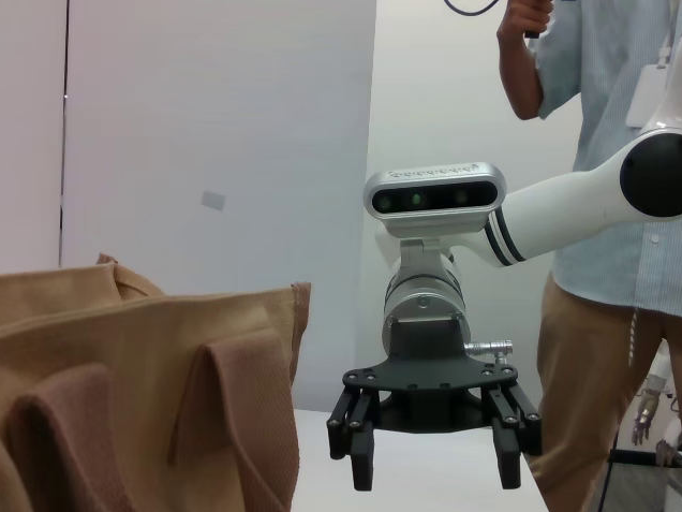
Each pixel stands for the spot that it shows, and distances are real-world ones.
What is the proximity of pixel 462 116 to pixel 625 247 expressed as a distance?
1042 mm

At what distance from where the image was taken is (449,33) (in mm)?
1888

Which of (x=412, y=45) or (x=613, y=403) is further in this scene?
(x=412, y=45)

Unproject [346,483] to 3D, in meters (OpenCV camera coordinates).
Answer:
(0.006, 0.227, 0.654)

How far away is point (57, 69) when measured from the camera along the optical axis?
86.5 centimetres

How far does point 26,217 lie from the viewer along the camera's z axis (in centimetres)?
81.3

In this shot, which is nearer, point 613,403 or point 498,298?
point 613,403

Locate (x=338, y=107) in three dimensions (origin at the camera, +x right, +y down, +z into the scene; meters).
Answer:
(-0.004, -0.199, 0.879)

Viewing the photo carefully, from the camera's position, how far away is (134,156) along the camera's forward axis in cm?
88.8

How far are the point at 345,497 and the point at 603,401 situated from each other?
548 millimetres

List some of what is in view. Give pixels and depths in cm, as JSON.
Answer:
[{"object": "person", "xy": [609, 266], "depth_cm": 95.0}]

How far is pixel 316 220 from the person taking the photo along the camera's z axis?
0.885 metres

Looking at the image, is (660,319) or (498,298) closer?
(660,319)

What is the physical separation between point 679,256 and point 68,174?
828mm

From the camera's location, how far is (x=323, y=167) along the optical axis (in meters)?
0.882

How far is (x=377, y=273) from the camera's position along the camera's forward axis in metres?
1.877

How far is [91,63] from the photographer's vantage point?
0.884m

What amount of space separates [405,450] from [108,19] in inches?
26.57
